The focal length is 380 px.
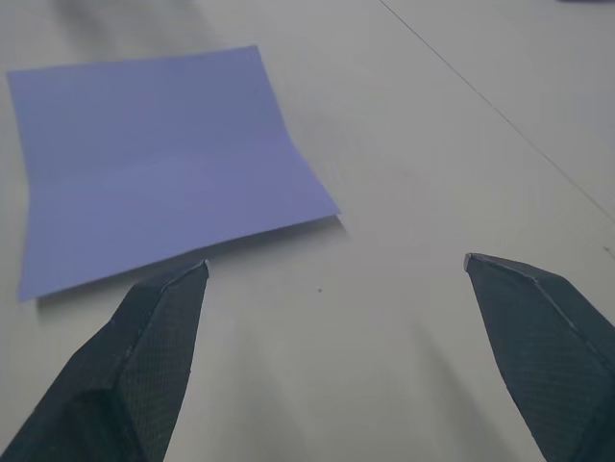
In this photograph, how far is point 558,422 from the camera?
6.7 centimetres

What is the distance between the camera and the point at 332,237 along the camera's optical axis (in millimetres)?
190

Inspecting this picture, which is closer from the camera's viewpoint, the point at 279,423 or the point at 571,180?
the point at 279,423

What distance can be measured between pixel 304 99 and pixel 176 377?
208 millimetres

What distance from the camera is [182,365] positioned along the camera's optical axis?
0.260ft

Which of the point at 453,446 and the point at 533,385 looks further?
the point at 453,446

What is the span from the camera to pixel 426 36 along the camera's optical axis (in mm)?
333

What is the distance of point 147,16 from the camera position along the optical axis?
29.2cm

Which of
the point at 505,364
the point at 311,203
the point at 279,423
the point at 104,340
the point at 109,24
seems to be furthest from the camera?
the point at 109,24

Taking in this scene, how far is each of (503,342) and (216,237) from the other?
0.127m

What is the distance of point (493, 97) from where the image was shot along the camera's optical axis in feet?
0.955

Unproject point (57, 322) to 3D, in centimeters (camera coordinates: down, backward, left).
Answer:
(3.8, -15.2, 10.2)

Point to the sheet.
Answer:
(153, 153)

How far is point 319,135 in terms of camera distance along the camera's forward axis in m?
0.231

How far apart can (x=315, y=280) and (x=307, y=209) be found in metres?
0.039

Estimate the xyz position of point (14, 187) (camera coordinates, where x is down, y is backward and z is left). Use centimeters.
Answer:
(-2.1, -18.6, 14.7)

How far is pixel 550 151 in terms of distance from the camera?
0.259 metres

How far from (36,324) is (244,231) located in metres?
0.093
